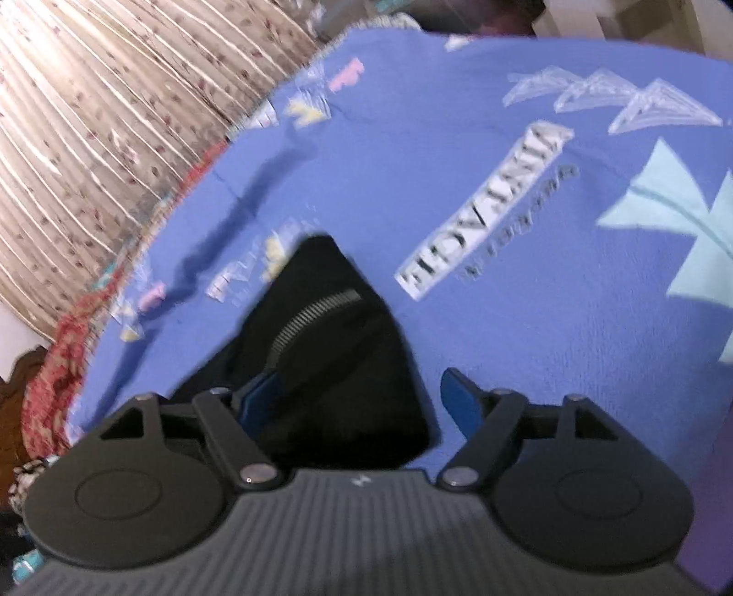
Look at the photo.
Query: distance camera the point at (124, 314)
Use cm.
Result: Its depth is about 65.8cm.
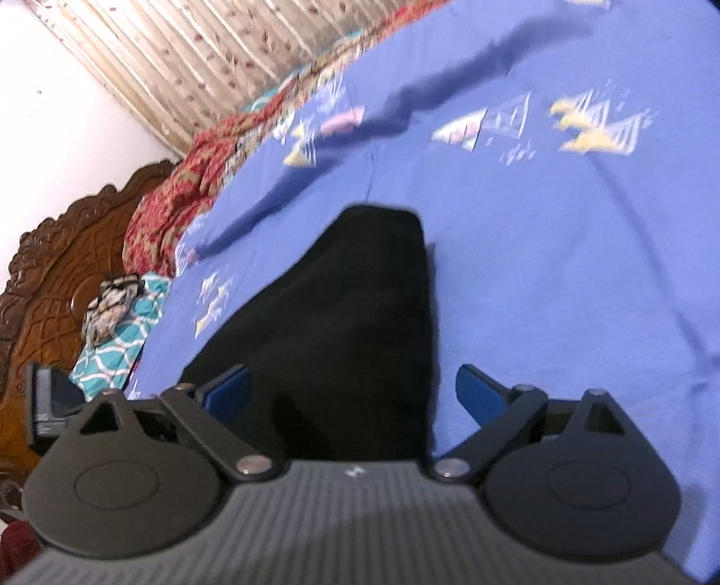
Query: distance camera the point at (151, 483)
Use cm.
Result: Its depth is about 4.4cm.
